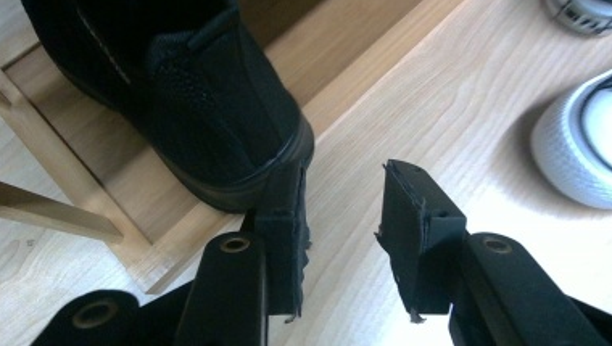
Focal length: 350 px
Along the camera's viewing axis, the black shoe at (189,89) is 5.4 inches out.
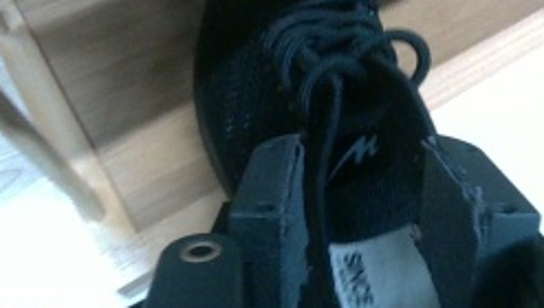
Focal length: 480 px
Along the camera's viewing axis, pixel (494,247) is 2.9 inches out.
